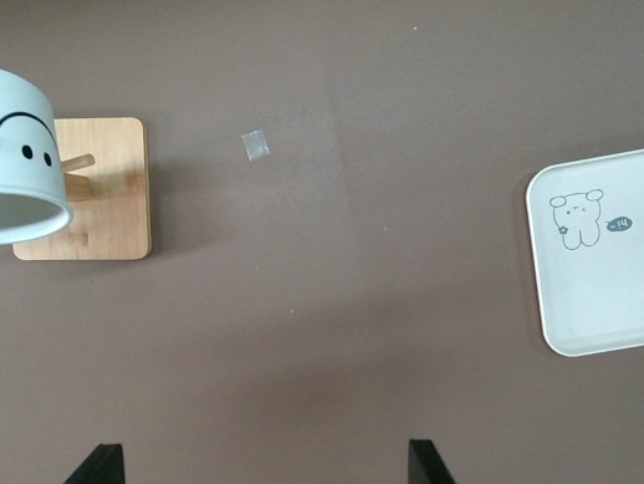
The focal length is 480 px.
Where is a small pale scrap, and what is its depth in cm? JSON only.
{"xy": [255, 143], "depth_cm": 54.4}
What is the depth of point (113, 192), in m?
0.55
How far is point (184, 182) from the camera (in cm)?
55.2
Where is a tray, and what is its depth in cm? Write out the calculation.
Location: (609, 218)
Opposite edges: (608, 157), (632, 346)
Size in pixels = √((632 - 608)² + (346 - 157)²) = 191 px
Real size ≈ 21.8 cm
Distance from the camera = focal length · real size / size in pixels = 480 · 21.8 / 191 = 54.8 cm
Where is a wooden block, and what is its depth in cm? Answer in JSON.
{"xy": [110, 228], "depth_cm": 55.3}
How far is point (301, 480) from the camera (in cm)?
58.4
